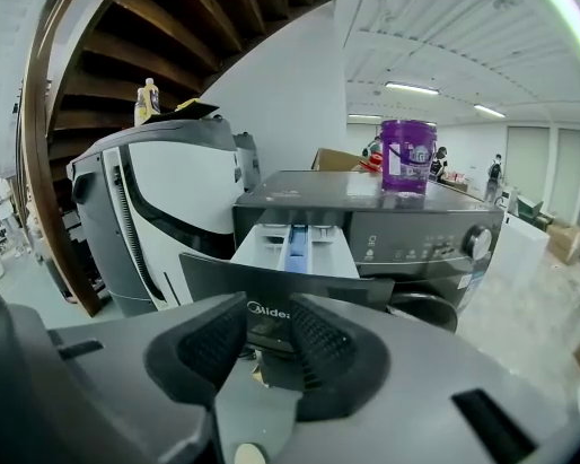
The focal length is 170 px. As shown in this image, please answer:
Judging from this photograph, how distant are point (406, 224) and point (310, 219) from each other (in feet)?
0.507

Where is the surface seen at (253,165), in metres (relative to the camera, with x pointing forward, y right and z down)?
(1.267, -0.287, -0.530)

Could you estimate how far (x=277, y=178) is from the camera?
539 millimetres

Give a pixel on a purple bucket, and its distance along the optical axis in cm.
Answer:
[407,156], 38.0 cm

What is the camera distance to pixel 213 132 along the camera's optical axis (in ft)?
1.497

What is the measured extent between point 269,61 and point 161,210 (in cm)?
171.1

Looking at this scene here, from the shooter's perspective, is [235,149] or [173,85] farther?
[173,85]

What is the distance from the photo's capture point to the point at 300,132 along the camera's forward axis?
1.441 metres

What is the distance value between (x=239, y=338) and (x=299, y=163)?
1.627 m

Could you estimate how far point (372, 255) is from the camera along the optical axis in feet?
0.898

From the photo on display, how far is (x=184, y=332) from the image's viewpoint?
0.202 feet

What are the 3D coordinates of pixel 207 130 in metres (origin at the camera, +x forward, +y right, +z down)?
(0.432, -0.252, -0.313)

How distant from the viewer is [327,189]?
380 millimetres

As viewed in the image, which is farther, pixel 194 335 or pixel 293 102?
pixel 293 102

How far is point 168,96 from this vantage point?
3.505 feet

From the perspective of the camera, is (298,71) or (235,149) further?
(298,71)

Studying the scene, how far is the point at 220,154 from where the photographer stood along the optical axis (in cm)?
47.9

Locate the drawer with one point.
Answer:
[296,246]

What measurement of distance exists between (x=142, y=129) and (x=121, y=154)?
0.327ft
